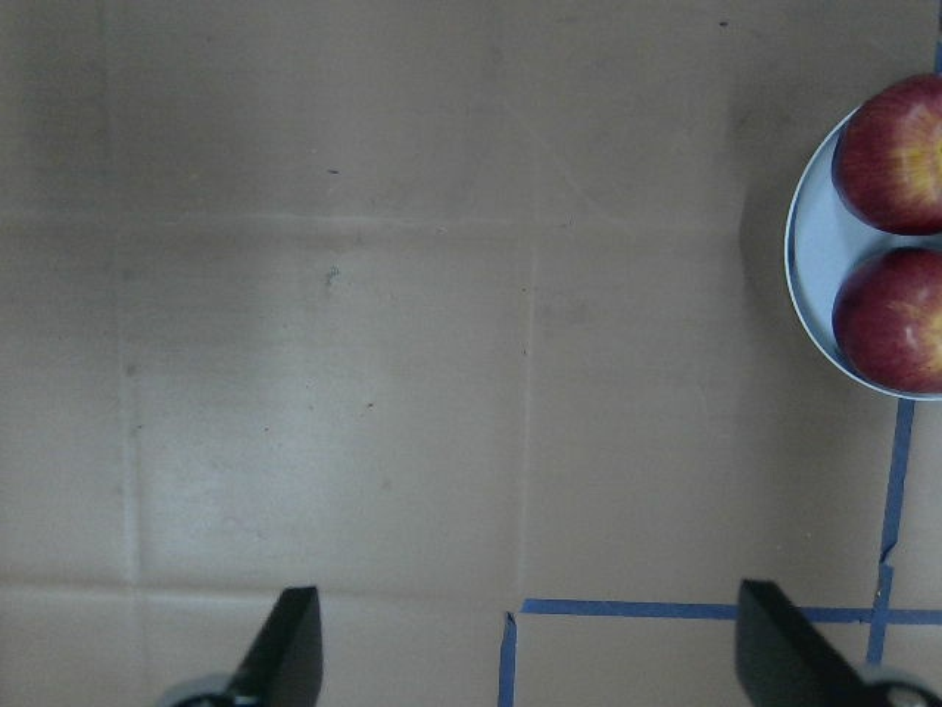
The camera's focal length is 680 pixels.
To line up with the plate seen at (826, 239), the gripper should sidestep right.
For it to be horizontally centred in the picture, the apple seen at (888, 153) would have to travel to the left.
